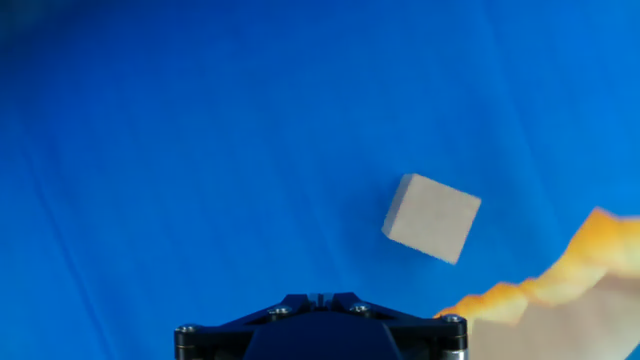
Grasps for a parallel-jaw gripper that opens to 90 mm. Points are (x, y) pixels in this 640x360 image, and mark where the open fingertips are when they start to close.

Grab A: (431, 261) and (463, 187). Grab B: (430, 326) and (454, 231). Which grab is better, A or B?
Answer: A

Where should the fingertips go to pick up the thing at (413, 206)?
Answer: [[385, 199], [471, 234]]

